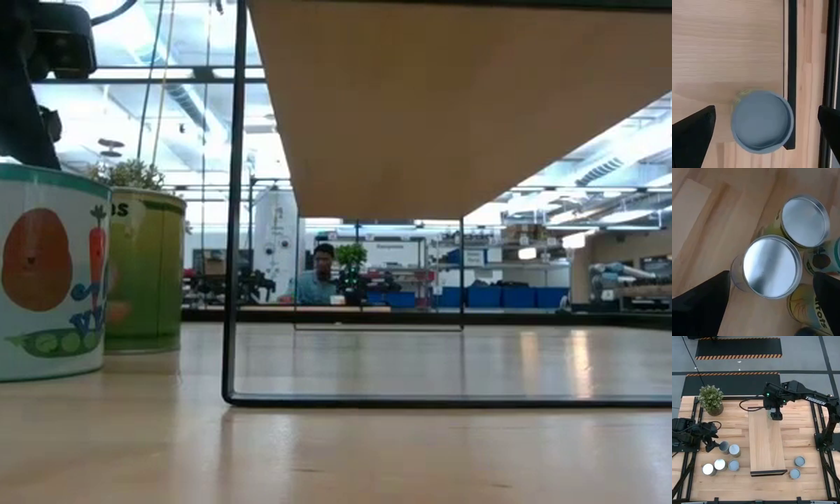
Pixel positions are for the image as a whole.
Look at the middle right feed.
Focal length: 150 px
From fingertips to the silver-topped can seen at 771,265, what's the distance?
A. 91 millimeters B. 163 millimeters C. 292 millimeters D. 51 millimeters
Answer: D. 51 millimeters
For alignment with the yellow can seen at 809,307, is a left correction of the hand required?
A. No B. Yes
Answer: A. No
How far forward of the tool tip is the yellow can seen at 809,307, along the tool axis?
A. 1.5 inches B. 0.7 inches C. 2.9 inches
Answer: C. 2.9 inches
